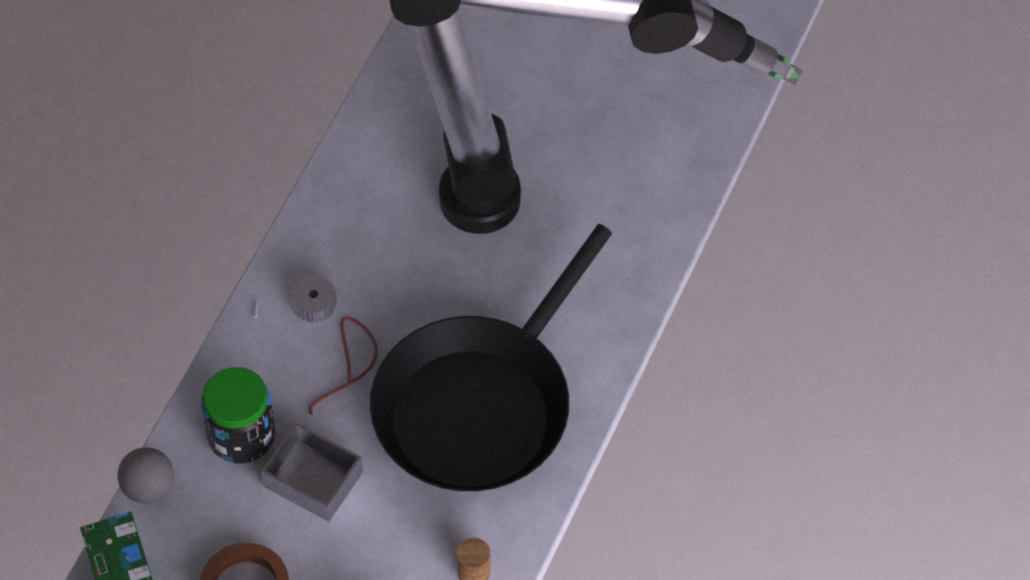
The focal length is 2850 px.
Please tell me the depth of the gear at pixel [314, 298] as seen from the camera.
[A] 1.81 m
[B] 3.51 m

B

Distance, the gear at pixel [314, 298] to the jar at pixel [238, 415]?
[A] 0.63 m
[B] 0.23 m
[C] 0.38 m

B

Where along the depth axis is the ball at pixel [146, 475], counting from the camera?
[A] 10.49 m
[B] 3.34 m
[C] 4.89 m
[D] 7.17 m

B

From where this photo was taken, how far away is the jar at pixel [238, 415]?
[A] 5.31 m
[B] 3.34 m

B

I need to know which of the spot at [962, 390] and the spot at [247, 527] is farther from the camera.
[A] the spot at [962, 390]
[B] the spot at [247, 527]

A

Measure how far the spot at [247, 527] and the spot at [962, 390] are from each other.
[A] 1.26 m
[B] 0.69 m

A

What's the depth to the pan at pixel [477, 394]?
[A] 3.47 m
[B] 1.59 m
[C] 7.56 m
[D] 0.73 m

A

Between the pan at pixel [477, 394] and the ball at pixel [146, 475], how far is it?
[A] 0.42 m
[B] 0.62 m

A

